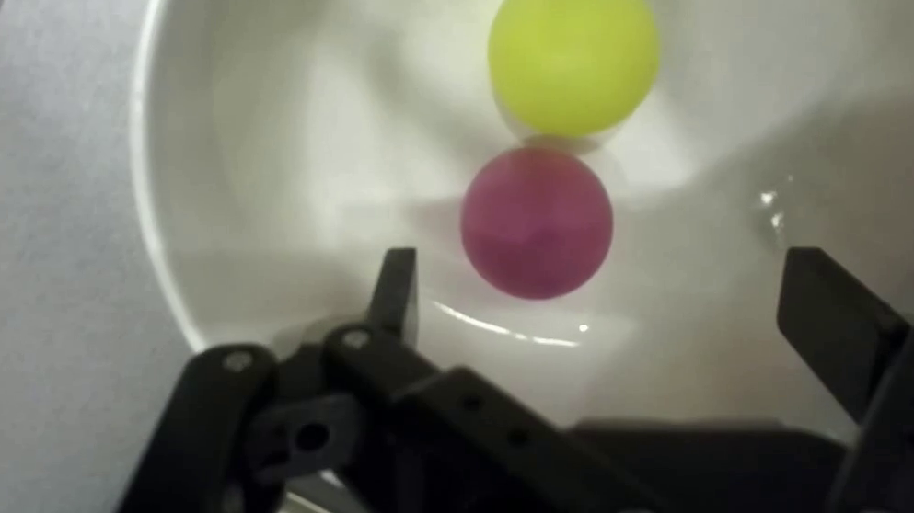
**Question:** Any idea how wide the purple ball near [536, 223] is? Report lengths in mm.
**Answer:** 40 millimeters.

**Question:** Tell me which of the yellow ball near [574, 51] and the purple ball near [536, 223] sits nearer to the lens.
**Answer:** The yellow ball.

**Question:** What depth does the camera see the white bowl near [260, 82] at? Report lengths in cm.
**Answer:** 14.8 centimeters.

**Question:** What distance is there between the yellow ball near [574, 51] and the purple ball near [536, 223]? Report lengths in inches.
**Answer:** 1.8 inches.

